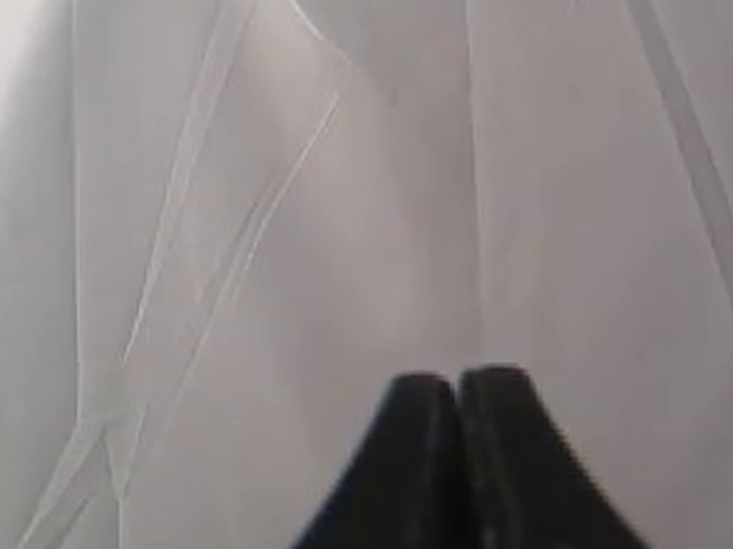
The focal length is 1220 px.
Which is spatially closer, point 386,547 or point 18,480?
point 386,547

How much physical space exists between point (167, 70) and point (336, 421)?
10.90 inches

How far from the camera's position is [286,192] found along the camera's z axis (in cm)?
88.0

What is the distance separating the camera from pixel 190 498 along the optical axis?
2.905 feet

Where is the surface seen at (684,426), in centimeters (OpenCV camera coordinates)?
(21.6, 10.2, 83.7)

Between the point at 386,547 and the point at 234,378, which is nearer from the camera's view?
the point at 386,547

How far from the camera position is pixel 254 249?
88.4 cm

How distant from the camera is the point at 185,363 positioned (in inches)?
35.07

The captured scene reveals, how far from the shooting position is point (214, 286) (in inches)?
34.98

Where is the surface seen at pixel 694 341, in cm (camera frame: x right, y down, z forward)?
(22.5, 4.6, 84.0)

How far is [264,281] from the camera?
34.78 inches

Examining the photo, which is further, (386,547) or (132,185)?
(132,185)

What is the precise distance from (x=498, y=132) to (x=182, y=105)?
228mm

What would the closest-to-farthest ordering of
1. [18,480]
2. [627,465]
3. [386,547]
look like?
[386,547] < [627,465] < [18,480]

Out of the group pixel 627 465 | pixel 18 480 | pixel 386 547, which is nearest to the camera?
pixel 386 547

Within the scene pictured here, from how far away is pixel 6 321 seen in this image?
902 millimetres

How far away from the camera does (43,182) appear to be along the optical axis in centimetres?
89.4

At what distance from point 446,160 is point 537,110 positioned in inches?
2.93

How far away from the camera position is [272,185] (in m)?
0.88

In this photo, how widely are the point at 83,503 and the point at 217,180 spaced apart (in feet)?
0.80

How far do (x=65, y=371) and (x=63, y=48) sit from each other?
230 mm

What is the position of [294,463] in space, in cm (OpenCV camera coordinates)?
(-4.9, 12.9, 87.6)
